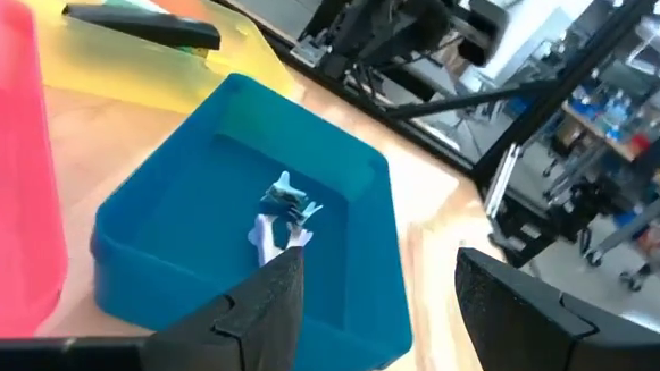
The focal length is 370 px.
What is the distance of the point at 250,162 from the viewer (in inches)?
15.13

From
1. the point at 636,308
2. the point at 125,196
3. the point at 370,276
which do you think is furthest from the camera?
the point at 636,308

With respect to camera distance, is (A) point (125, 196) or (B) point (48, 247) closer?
(B) point (48, 247)

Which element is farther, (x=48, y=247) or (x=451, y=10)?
(x=451, y=10)

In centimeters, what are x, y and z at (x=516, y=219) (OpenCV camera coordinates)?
(39.6, 7.2, 76.2)

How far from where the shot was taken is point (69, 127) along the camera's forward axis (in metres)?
0.297

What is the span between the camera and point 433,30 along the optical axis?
12.15 inches

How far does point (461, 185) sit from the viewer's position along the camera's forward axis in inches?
26.91

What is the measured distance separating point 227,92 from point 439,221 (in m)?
0.331

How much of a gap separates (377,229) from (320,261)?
0.190 ft

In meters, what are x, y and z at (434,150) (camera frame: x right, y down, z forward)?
(0.207, -0.069, 0.723)

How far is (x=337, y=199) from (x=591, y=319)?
360 millimetres

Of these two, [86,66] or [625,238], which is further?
[625,238]

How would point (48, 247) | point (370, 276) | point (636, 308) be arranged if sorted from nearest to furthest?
point (48, 247) < point (370, 276) < point (636, 308)

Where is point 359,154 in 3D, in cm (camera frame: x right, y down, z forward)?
(3.3, -3.4, 41.0)

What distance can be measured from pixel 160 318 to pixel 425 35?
29.2 cm

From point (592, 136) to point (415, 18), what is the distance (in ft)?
17.268

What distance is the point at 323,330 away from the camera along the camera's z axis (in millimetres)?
195

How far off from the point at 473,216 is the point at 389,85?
47.4cm

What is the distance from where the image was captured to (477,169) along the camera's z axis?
0.731m

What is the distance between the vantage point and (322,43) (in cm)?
79.4

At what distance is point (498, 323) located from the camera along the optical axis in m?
0.078

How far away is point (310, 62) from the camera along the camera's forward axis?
0.677 metres
